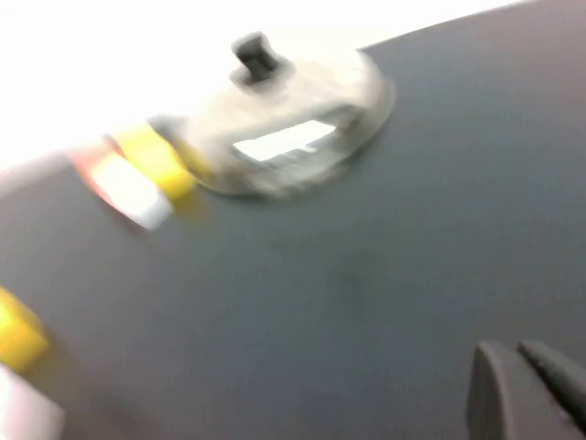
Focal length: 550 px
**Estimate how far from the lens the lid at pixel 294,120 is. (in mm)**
Its depth is about 444 mm.

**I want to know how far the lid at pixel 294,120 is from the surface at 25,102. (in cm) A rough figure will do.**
They're about 35 cm apart.

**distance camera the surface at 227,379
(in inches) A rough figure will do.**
Roughly 13 in.

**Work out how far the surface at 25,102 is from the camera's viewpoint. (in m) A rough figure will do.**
Somewhere near 0.62 m.

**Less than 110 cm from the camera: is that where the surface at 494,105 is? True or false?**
true

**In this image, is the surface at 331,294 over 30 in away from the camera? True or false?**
false

